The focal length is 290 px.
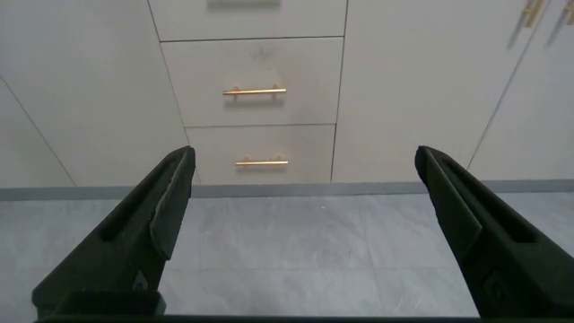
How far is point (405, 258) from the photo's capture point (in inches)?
32.39

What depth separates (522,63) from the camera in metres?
0.70

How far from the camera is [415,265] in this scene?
0.81 metres

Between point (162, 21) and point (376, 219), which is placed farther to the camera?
point (376, 219)

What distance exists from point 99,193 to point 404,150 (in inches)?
40.95

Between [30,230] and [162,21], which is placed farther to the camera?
[30,230]

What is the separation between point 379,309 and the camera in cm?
72.5

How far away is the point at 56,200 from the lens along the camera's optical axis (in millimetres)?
1039

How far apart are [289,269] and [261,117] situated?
1.406ft

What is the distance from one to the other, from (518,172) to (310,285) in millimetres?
802

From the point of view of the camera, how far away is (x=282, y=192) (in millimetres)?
1024

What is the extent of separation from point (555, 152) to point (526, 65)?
38.5 centimetres

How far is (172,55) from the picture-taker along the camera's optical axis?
0.68 metres

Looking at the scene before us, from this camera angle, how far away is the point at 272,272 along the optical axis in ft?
2.64

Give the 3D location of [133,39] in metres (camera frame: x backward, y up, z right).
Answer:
(-0.658, 0.273, -0.345)

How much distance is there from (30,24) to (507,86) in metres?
1.15

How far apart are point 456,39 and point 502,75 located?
0.18 m

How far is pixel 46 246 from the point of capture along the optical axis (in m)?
0.89

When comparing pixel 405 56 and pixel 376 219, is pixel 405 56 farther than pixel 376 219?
No

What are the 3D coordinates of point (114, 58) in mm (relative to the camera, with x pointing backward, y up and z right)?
(-691, 239, -407)

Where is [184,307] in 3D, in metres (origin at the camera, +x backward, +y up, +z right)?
(-0.738, -0.379, -0.257)
